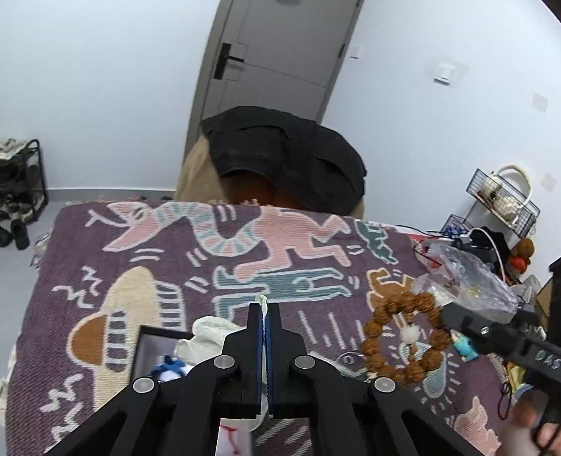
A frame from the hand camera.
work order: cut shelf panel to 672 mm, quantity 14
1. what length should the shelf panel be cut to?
it should be cut to 672 mm.
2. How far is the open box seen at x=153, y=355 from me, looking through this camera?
212 millimetres.
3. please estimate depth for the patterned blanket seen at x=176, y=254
That's 358 millimetres.
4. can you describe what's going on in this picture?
a black gripper reaches over a surface covered with a patterned cloth, with an open container, a beaded loop and a wire basket around it, in a room with pale walls.
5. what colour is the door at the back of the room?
the door is grey.
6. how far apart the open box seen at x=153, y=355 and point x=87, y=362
78 millimetres
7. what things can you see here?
patterned cloth, open container, beaded loop, black gripper, dark jacket, wire basket, clear plastic bag, door
